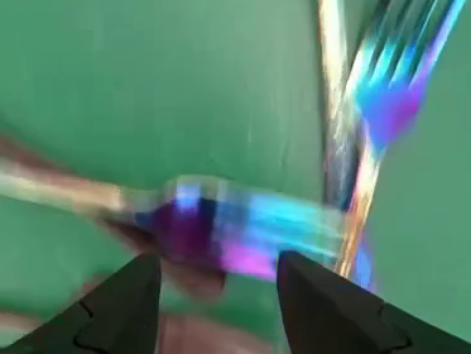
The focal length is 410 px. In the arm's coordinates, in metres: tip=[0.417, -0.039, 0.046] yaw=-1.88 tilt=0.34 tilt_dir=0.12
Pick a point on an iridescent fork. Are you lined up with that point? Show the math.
Iridescent fork: at (212, 216)
Where the gripper would land: (222, 240)
Gap right in the image: about -0.003 m
Gap up in the image: about 0.010 m
Image right, in the arm's axes = (cos(yaw), sin(yaw)) = (cos(-1.88), sin(-1.88)) = (-0.304, -0.953)
Image up, in the arm's axes = (-sin(yaw), cos(yaw)) = (0.953, -0.304)
Move = gap right * image right + gap up * image up = -0.003 * (-0.304, -0.953) + 0.010 * (0.953, -0.304) = (0.010, 0.000) m
Target = tip + move = (0.417, -0.039) + (0.010, 0.000) = (0.427, -0.039) m
Length of the move = sqrt(0.010^2 + 0.000^2) = 0.010 m
Lined up (within 0.02 m)? 0.010 < 0.02, so yes
